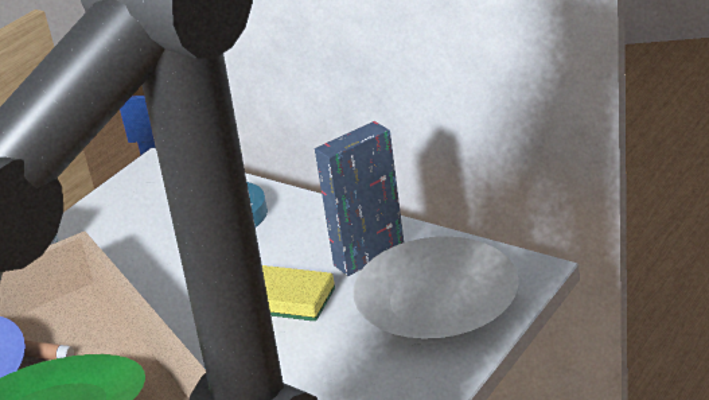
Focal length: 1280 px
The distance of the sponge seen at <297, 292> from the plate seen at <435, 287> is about 17 cm.
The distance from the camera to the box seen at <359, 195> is 158 cm.
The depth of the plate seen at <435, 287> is 158 cm.
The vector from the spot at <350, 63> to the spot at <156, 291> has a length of 41 cm.
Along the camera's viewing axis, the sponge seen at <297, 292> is 157 cm out.
